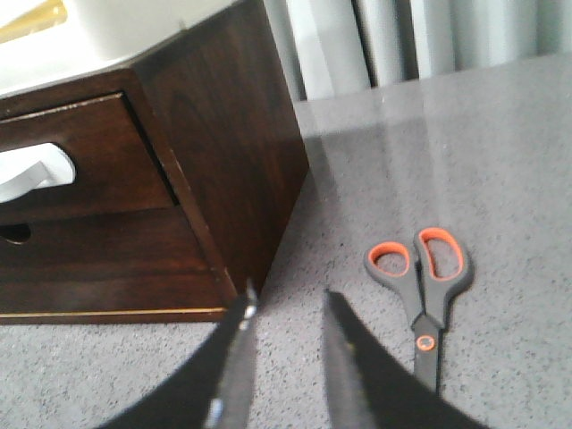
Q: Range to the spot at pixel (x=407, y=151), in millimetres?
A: approx. 468 mm
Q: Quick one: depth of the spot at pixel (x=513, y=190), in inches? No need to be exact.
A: approx. 14 in
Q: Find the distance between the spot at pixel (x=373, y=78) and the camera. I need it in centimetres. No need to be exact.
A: approx. 68 cm
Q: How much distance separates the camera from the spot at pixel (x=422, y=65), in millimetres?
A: approx. 635 mm
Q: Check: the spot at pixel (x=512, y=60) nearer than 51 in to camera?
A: yes
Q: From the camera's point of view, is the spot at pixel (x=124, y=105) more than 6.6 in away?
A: yes
